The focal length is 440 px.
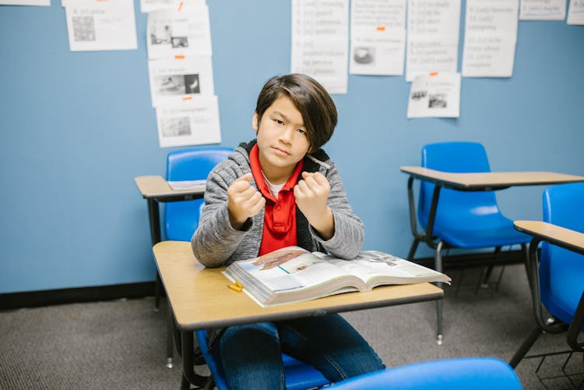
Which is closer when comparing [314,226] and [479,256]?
[314,226]

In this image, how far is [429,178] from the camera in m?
2.13

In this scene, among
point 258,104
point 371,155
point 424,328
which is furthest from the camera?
point 371,155

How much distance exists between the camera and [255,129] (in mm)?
1184

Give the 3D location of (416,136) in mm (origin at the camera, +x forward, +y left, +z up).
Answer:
(2883, -808, 382)

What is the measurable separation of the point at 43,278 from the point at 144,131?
99 cm

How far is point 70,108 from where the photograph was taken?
2344 mm

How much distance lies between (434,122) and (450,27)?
1.93 ft

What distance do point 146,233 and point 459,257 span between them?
2.09m

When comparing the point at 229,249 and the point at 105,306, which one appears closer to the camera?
the point at 229,249

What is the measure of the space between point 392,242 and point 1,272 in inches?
91.3

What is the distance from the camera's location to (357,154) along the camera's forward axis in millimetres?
2814

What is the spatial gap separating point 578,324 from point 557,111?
7.63 ft

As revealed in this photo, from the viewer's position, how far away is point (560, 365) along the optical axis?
6.26ft

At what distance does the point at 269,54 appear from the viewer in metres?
2.56

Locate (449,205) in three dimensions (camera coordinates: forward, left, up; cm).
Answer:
(254, -90, -6)

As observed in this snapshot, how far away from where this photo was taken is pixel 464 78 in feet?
9.47

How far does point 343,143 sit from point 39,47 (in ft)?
5.73

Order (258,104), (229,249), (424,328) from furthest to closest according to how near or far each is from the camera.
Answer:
1. (424,328)
2. (258,104)
3. (229,249)

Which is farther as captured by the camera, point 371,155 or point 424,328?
point 371,155

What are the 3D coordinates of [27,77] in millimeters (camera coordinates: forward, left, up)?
(2270, 1354, 600)

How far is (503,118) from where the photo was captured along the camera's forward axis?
9.92 ft

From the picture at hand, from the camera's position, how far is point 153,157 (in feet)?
8.19
